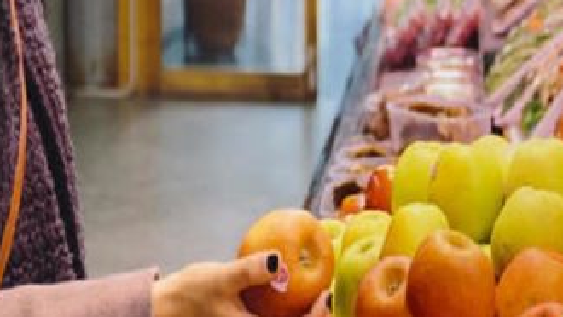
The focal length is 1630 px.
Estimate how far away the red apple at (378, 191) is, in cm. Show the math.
Opposite edges: (381, 165), (379, 211)
Actual size ~ 6.9 cm
Apparent size = sqrt((381 - 379)**2 + (211 - 165)**2) = 46 px
Distance = focal length * actual size / apparent size = 1630 * 6.9 / 46 = 244.5 cm
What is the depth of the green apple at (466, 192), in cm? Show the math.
Opposite edges: (475, 142), (475, 241)
Actual size ~ 12.3 cm
Apparent size = 241 - 142 = 99 px
Distance = focal length * actual size / apparent size = 1630 * 12.3 / 99 = 202.5 cm
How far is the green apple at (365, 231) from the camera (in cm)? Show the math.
Opposite edges: (343, 230), (390, 223)
Actual size ~ 6.1 cm
Apparent size = sqrt((390 - 343)**2 + (230 - 223)**2) = 48 px
Distance = focal length * actual size / apparent size = 1630 * 6.1 / 48 = 207.1 cm
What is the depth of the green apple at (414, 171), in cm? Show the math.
Opposite edges: (422, 141), (406, 205)
Actual size ~ 8.7 cm
Apparent size = sqrt((422 - 406)**2 + (205 - 141)**2) = 66 px
Distance = focal length * actual size / apparent size = 1630 * 8.7 / 66 = 214.9 cm
